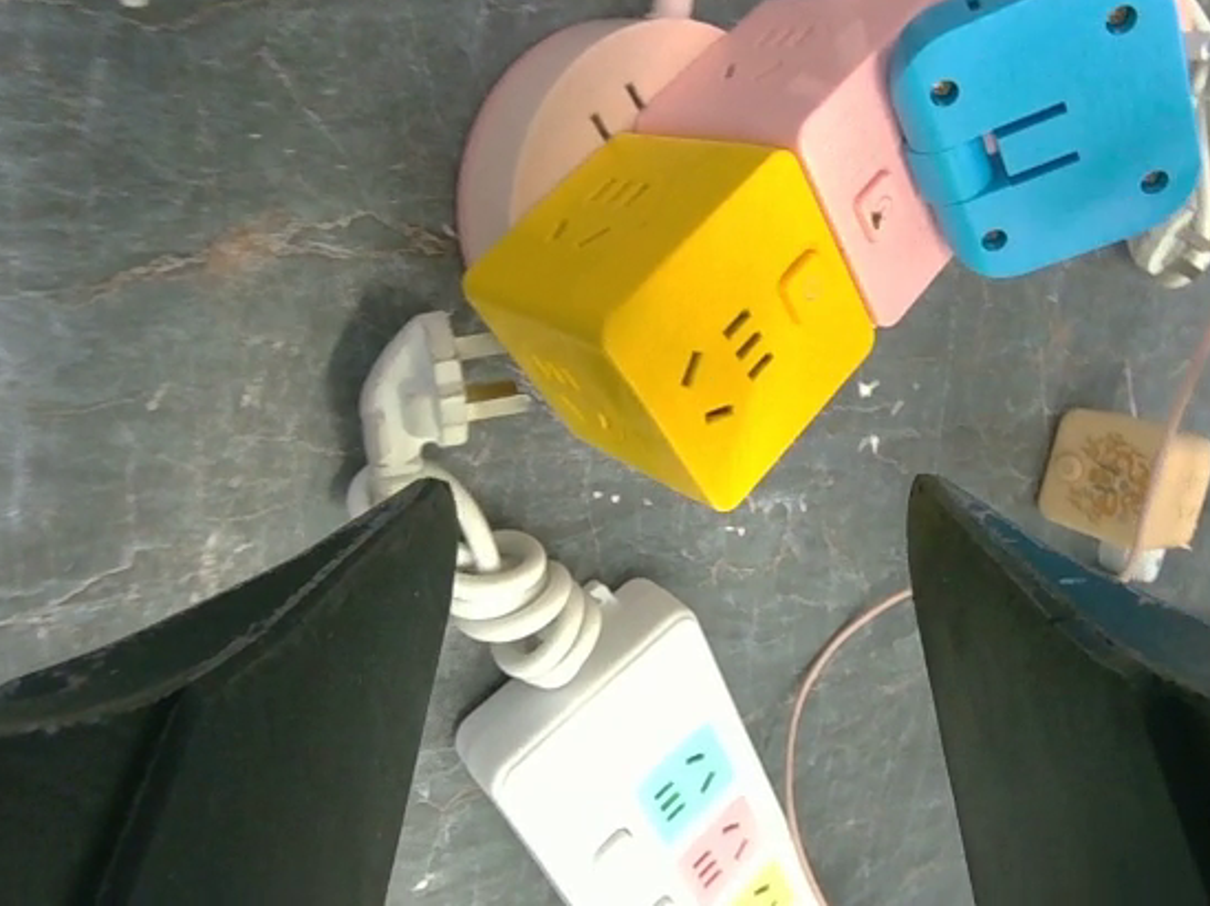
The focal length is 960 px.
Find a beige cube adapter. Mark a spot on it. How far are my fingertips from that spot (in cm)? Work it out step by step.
Where the fingertips would meet: at (676, 499), depth ≈ 14.9 cm
Beige cube adapter: at (1105, 444), depth ≈ 44.7 cm
Forward = object depth − fingertip depth = 44.7 − 14.9 = 29.8 cm
Right of the fingertips ≈ 19.8 cm
Down from the fingertips ≈ 1.2 cm
Distance = √(forward² + right² + down²) = √(29.8² + 19.8² + 1.2²) = 35.8 cm
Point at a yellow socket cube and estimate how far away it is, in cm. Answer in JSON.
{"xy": [664, 294], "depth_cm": 18.4}
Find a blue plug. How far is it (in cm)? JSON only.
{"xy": [1041, 100], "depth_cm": 19.8}
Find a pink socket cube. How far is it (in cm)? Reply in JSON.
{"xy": [787, 84], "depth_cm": 21.1}
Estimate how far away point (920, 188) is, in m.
0.218
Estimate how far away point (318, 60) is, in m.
0.216
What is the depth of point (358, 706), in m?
0.103
